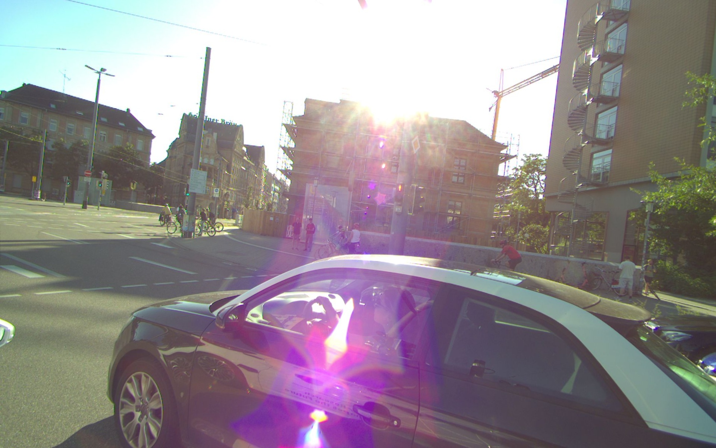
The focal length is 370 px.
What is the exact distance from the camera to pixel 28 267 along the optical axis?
779cm

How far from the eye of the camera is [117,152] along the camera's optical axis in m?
67.8

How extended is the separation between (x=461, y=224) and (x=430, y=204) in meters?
3.58

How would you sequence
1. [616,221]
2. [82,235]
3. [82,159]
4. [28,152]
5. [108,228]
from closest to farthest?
1. [82,235]
2. [108,228]
3. [616,221]
4. [28,152]
5. [82,159]

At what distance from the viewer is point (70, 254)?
1042 centimetres

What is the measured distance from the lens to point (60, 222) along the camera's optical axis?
65.1 ft

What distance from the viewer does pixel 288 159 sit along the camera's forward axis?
128 ft

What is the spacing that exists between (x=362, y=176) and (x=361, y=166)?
35.6 inches

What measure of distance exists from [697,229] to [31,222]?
120 ft

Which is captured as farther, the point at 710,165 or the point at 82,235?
the point at 82,235

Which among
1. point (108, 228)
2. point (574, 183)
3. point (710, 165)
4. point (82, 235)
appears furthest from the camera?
point (574, 183)

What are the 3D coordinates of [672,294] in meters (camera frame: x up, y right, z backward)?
(-3.34, 18.07, -21.22)

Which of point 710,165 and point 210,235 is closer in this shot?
point 710,165

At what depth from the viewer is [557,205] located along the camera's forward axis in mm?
39824

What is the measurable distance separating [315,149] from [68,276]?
29.1m

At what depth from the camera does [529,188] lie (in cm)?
6390

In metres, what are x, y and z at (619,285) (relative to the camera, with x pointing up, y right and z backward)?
(-1.96, 10.43, -14.74)

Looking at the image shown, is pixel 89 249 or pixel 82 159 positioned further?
pixel 82 159

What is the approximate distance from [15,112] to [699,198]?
90.3 meters

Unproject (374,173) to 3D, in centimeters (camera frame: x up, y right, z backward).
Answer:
(546, 138, -3473)

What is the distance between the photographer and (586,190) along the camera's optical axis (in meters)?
34.7

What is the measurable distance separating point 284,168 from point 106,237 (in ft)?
62.7

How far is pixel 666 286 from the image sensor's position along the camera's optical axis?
72.8 feet
